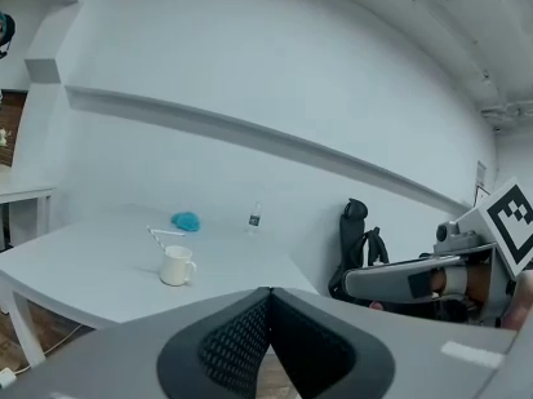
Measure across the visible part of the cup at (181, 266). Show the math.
Actual size ≈ 9.1 cm
Edges: (162, 262), (194, 270)
Size in pixels = √((194 − 162)² + (270 − 262)²) = 33 px
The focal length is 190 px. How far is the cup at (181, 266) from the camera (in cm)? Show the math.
Distance from the camera = focal length × actual size ÷ size in pixels = 190 × 9.1 ÷ 33 = 52.4 cm
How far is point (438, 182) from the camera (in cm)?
177.6
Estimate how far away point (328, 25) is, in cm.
130.0
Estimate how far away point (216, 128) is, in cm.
136.1
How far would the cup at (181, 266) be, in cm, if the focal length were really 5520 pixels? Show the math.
Distance from the camera = focal length × actual size ÷ size in pixels = 5520 × 9.1 ÷ 33 = 1522.2 cm
